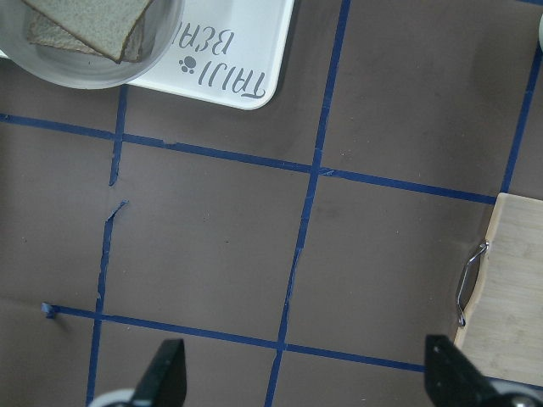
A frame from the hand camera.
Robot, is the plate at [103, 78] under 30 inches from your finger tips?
yes
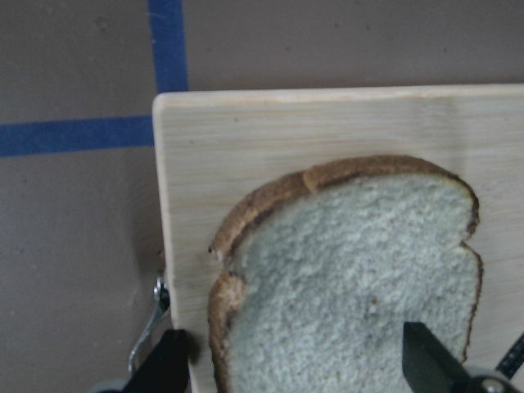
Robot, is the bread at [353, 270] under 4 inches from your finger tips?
yes
